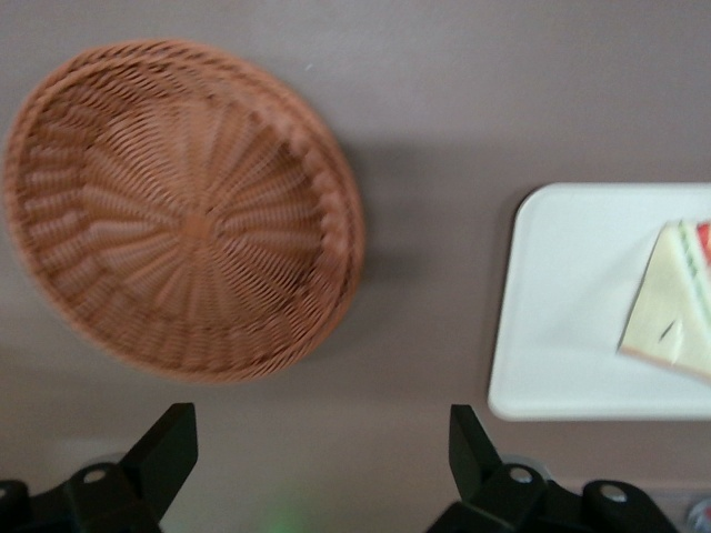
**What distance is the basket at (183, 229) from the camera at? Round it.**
0.40m.

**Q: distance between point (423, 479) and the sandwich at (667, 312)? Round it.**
0.34m.

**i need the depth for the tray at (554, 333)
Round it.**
0.45m.

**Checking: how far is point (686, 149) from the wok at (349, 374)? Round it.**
Wok not visible.

